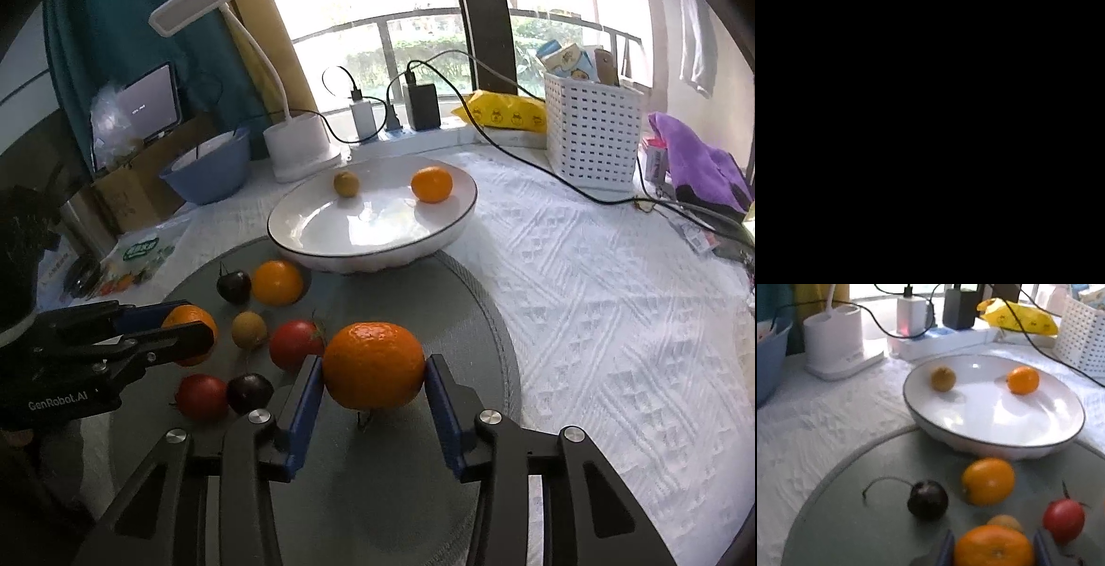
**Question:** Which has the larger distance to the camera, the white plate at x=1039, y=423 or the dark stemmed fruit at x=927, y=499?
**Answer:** Of the white plate at x=1039, y=423 and the dark stemmed fruit at x=927, y=499, the one with the larger depth is the white plate.

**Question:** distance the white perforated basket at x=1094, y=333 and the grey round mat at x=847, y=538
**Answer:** The segment joining the white perforated basket at x=1094, y=333 and the grey round mat at x=847, y=538 has a length of 0.391m.

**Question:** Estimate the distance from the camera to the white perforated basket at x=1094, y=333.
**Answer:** Relative to the camera, the white perforated basket at x=1094, y=333 sits at a depth of 0.307m.

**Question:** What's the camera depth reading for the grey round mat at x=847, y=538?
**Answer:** The distance from the camera to the grey round mat at x=847, y=538 is 0.151m.

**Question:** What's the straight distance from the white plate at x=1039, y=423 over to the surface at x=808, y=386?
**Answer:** The distance separating the white plate at x=1039, y=423 and the surface at x=808, y=386 is roughly 0.279m.

